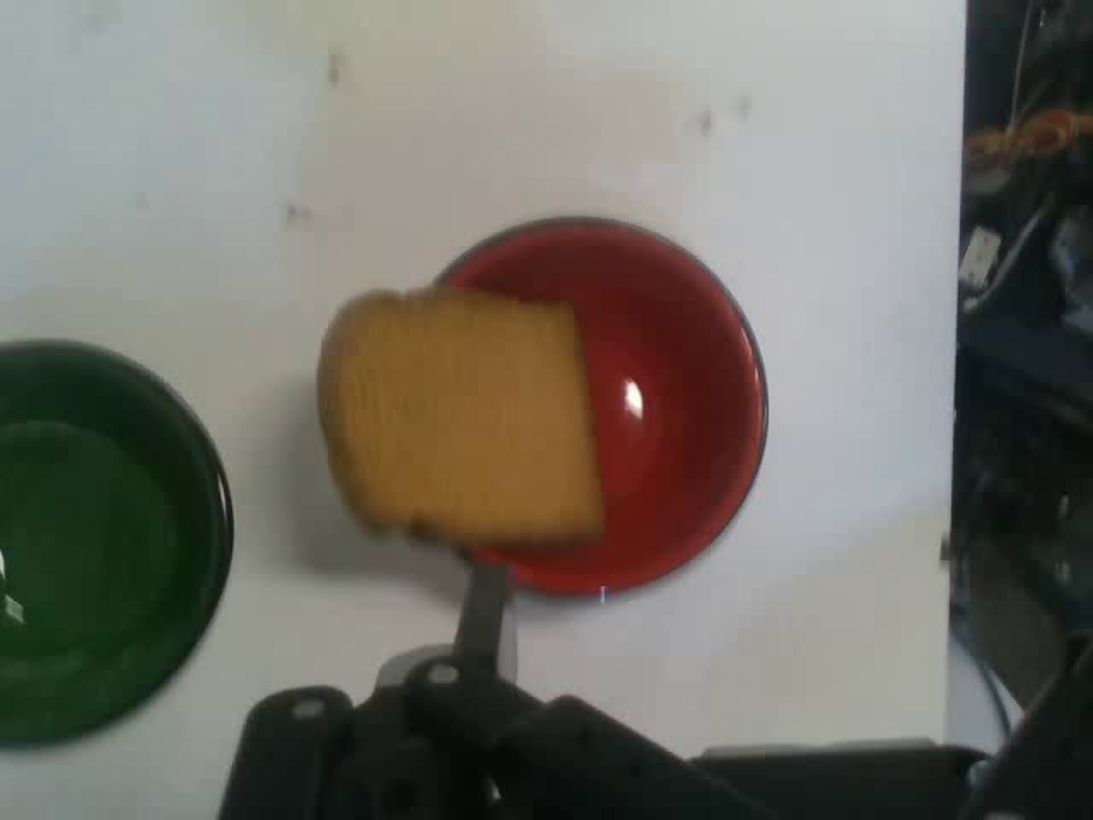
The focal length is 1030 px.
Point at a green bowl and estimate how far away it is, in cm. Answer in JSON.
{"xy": [86, 538], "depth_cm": 44.8}
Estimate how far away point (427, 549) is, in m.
0.462
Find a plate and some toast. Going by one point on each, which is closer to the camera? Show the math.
Plate: at (683, 393), depth ≈ 47.2 cm
Toast: at (463, 436), depth ≈ 40.2 cm
Depths: 40.2 < 47.2
Closer to the camera: toast
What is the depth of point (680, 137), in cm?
48.8
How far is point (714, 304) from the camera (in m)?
0.452
